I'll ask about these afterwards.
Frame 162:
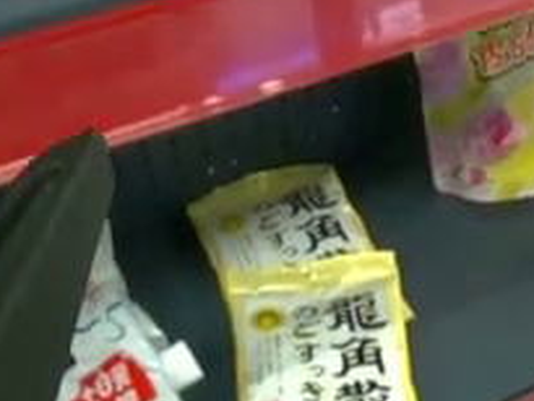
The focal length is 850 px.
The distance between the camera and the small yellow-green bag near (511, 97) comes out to 69.0cm.
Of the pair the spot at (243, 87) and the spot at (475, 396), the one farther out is the spot at (475, 396).
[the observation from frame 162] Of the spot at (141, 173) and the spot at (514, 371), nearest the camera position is the spot at (514, 371).
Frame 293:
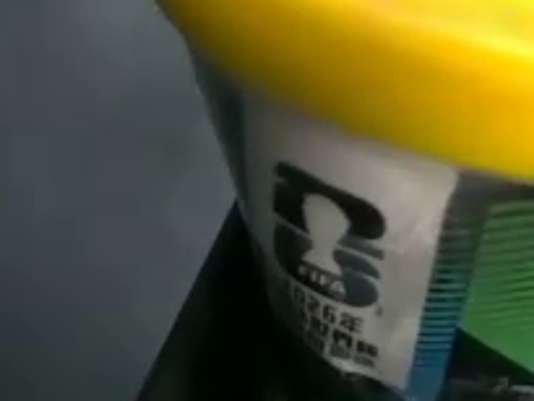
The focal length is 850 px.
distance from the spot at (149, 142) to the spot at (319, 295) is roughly 23.5cm
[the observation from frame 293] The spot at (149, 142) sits 29.8cm from the camera.
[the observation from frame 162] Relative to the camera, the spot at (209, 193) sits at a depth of 76.0cm.
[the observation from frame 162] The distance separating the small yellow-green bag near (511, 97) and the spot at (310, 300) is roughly 23.6cm.
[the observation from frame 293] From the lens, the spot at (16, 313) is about 26.3cm away.
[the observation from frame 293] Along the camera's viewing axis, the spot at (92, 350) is 25.8cm out.
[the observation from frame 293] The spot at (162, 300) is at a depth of 26.6cm.
